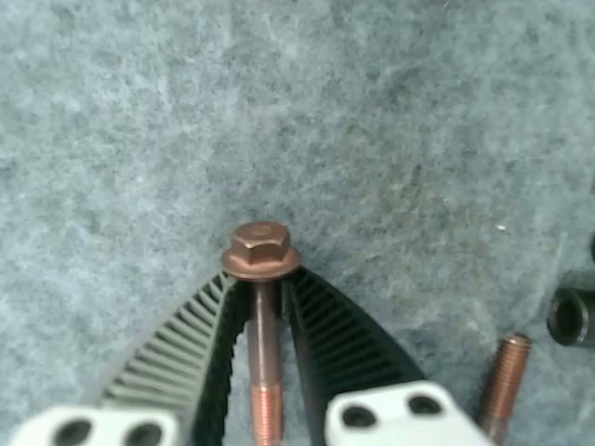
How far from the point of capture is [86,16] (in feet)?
0.375

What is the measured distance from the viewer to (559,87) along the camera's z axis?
12.6cm

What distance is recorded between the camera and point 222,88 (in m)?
0.119

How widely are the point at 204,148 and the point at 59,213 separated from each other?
1.81 inches

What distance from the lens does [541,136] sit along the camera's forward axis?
12.7 centimetres

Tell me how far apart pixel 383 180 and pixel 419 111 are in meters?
0.022

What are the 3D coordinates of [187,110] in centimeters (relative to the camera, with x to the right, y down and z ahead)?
(-2.9, -3.1, 11.9)

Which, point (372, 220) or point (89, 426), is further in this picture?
point (372, 220)

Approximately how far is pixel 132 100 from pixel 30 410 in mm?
102

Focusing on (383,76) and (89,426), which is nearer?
(89,426)

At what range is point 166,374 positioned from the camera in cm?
8.6

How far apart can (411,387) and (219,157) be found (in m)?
0.078

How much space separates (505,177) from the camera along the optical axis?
129 mm

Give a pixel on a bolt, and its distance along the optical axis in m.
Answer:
(261, 249), 0.107 m

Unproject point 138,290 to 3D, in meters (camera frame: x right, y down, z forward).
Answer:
(-0.045, 0.021, 0.127)

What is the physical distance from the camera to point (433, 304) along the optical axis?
0.133m

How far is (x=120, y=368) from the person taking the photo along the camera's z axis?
8.7cm
